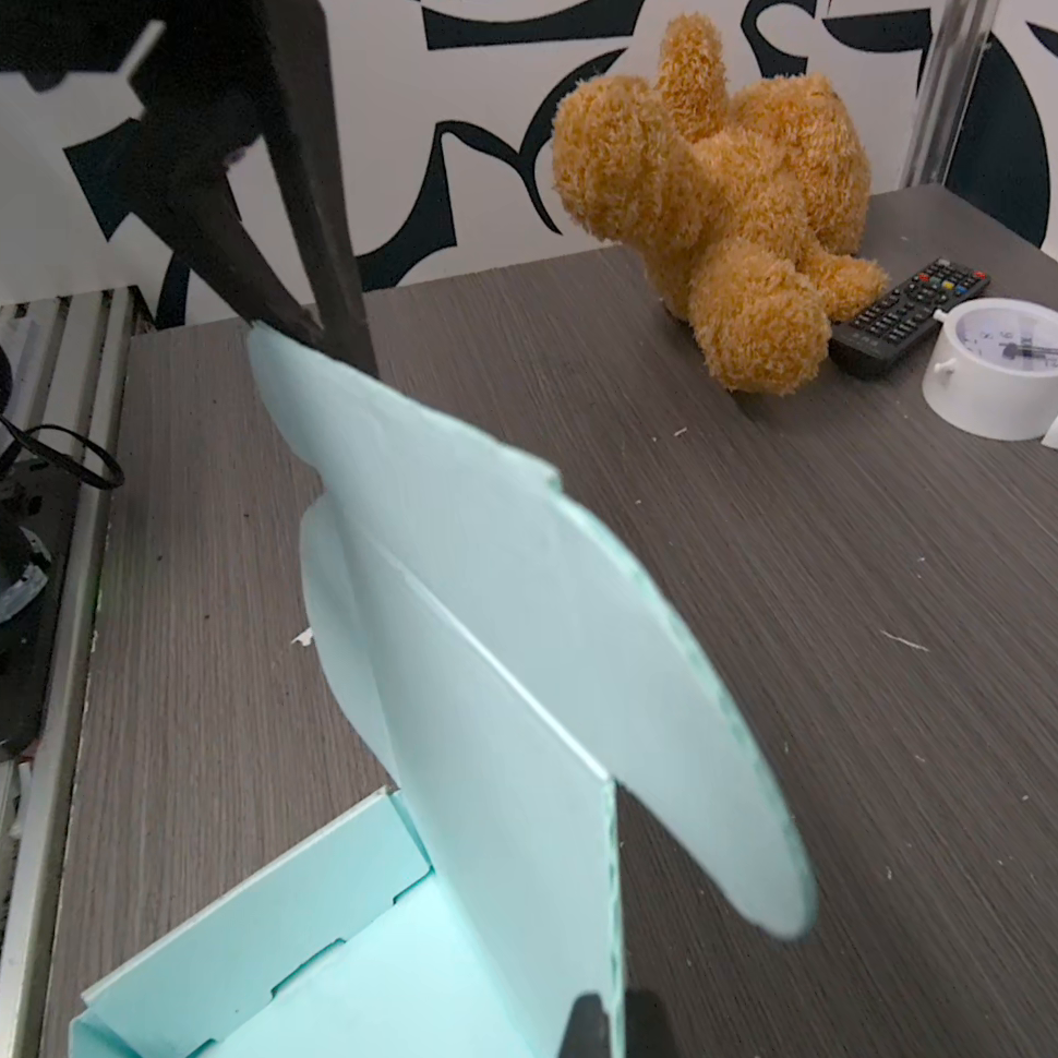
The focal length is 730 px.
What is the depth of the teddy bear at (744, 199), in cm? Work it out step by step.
Real size ≈ 20.9 cm
Opposite edges: (637, 77), (849, 318)
Apparent size = sqrt((849 - 637)^2 + (318 - 77)^2) = 321 px
Distance from the camera = focal length * real size / apparent size = 730 * 20.9 / 321 = 47.5 cm
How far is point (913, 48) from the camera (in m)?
0.676
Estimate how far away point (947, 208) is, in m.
0.668
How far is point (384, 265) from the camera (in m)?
0.641
